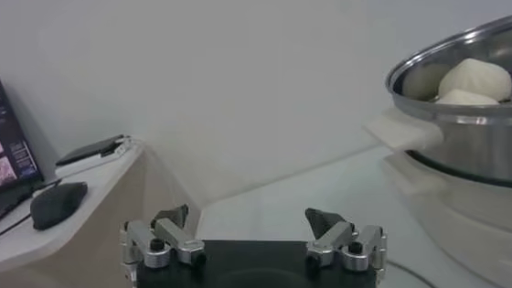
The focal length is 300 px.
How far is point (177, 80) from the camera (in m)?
0.64
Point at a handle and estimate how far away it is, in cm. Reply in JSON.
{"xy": [406, 133], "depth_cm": 29.8}
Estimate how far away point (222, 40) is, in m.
0.61
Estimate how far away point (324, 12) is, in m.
0.58
